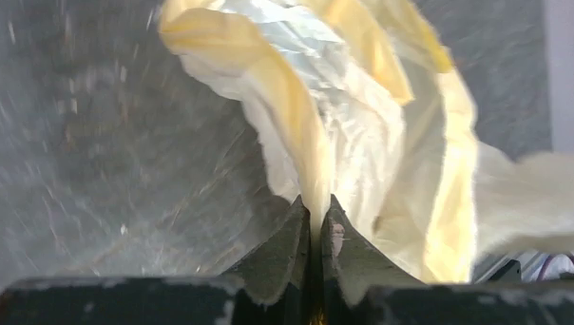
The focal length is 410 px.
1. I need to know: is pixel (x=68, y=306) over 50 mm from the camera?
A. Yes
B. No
B
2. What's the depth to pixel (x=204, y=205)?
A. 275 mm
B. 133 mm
A
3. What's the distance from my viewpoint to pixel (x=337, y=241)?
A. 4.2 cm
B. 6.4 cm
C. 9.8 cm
C
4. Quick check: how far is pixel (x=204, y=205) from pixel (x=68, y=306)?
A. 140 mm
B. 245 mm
B
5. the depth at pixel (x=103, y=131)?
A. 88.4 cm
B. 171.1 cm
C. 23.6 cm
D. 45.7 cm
C
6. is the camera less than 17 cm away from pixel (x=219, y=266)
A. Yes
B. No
B
